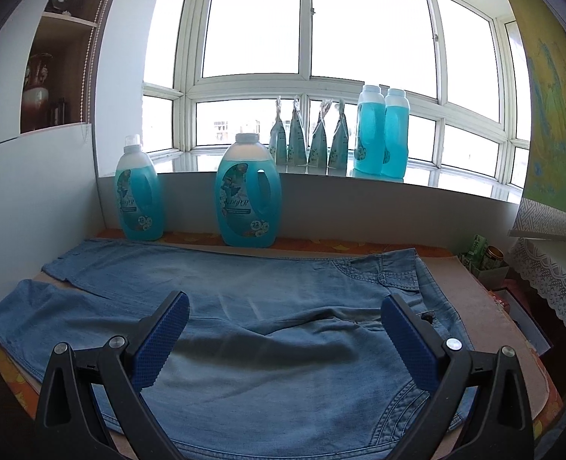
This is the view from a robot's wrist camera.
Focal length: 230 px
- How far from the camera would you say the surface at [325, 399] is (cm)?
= 21.0
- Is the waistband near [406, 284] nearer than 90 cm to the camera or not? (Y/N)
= Y
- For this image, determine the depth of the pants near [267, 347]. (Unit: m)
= 0.267
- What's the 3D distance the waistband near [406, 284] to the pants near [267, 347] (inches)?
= 12.1
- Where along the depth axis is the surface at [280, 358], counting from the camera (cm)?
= 26.2
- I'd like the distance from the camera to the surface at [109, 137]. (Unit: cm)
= 61.8
